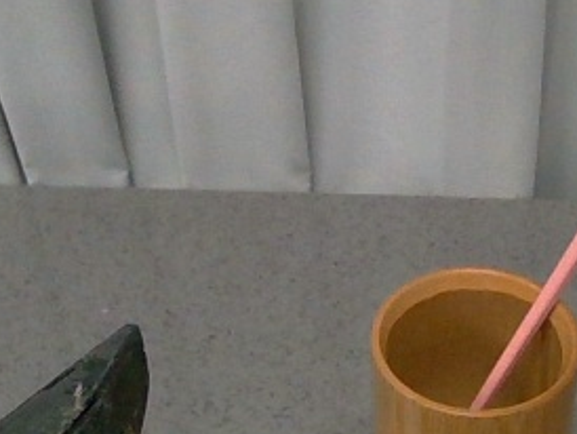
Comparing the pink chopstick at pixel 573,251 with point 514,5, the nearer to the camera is the pink chopstick at pixel 573,251.
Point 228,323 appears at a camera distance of 20.7 in.
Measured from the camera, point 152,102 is 24.8 in away.
